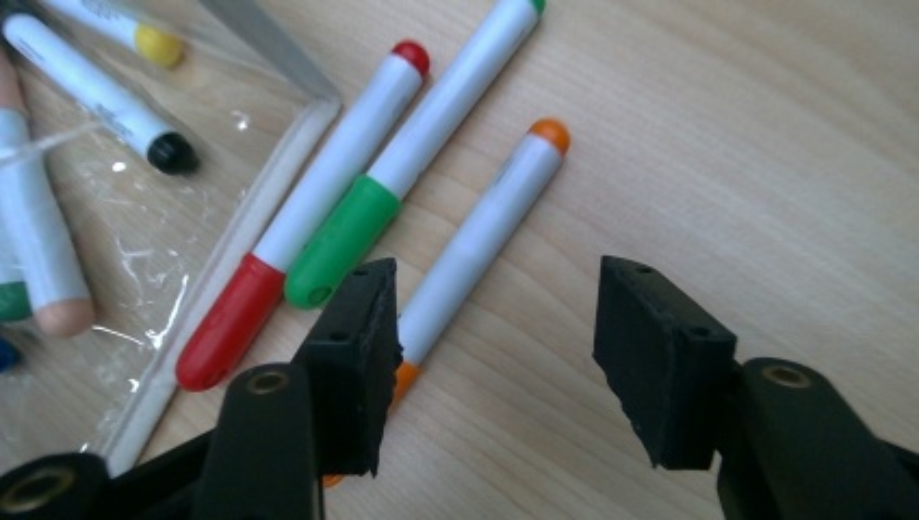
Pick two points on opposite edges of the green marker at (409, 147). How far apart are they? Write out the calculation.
Real size: about 1.4 cm
Edges: (395, 136), (430, 162)
Apparent size = sqrt((430 - 395)^2 + (162 - 136)^2) = 44 px
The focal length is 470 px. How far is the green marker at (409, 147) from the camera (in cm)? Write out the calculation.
Depth = focal length * real size / apparent size = 470 * 1.4 / 44 = 15.0 cm
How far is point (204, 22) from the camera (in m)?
0.187
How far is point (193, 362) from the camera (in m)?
0.148
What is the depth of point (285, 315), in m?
0.160
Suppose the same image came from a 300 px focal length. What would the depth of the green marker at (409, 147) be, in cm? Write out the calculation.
Depth = focal length * real size / apparent size = 300 * 1.4 / 44 = 9.5 cm
